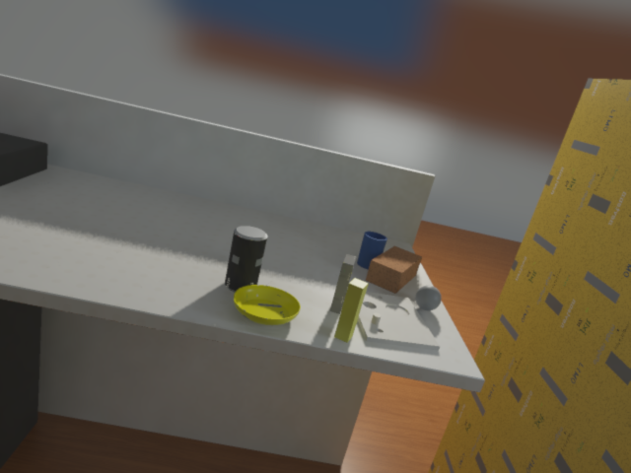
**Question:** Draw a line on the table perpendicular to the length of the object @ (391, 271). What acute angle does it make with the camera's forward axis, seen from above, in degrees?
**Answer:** 61

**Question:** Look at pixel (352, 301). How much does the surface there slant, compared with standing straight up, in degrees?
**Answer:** 0

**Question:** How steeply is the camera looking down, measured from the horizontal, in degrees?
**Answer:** 19

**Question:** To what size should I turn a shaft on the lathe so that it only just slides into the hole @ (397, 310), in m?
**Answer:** 0.053

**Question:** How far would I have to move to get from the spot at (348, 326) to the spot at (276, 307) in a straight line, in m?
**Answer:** 0.150

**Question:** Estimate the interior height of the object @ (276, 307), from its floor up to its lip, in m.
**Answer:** 0.022

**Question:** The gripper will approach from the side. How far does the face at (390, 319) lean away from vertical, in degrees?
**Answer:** 89

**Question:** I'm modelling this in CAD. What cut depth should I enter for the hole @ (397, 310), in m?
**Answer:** 0.003

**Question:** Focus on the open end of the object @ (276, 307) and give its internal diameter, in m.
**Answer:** 0.122

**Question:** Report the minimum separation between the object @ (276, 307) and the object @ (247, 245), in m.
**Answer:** 0.007

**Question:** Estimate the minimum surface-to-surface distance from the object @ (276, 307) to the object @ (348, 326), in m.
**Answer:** 0.073

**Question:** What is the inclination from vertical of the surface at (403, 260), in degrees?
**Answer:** 90

